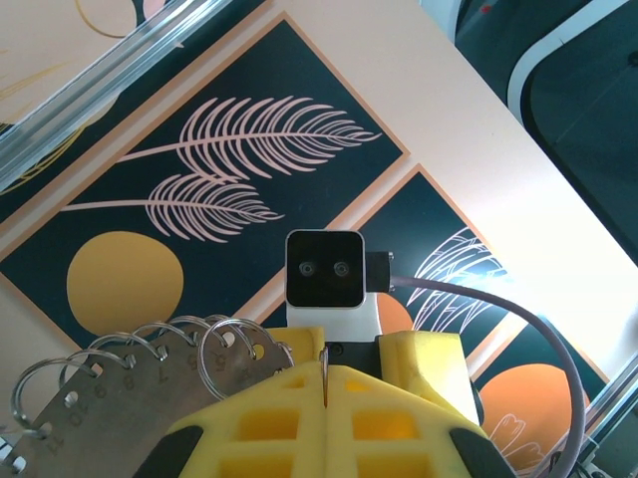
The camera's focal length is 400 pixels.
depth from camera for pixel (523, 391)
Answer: 72.7 cm, roughly.
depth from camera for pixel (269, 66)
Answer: 66.1 cm, roughly.
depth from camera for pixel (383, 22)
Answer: 68.8 cm, roughly.
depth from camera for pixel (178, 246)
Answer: 64.2 cm, roughly.
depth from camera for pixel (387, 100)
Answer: 68.9 cm, roughly.
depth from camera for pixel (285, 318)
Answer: 66.5 cm, roughly.
